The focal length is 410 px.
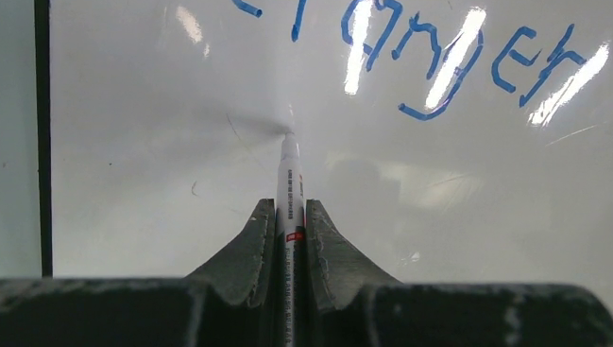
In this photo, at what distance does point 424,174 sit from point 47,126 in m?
0.196

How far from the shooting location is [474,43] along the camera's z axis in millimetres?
193

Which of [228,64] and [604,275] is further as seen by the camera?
[604,275]

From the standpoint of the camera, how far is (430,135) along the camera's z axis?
0.215 meters

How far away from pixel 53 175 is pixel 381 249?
186mm

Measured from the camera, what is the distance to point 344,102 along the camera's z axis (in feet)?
0.663

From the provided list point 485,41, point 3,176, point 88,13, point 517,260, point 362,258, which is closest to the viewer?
point 362,258

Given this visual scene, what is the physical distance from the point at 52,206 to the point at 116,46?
0.321 ft

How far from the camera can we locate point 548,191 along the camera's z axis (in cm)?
23.8

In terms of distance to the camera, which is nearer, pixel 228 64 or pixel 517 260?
pixel 228 64

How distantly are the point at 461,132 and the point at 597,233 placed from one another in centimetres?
12.2

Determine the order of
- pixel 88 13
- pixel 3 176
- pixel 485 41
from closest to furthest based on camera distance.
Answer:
1. pixel 88 13
2. pixel 485 41
3. pixel 3 176

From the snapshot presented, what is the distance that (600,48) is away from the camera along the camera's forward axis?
0.200 meters

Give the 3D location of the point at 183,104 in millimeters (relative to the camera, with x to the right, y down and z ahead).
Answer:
(-60, -34, 195)

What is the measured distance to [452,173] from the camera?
0.227m

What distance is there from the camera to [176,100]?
0.194m

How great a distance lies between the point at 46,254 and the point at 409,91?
8.67 inches

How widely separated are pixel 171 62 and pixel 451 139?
147 mm

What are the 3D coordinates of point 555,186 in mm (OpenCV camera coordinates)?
(144, 8, 237)

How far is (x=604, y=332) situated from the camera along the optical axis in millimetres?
35

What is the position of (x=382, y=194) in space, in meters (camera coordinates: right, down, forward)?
(0.042, 0.012, 0.230)

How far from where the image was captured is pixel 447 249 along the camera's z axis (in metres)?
0.252

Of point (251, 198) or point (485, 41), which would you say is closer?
point (485, 41)
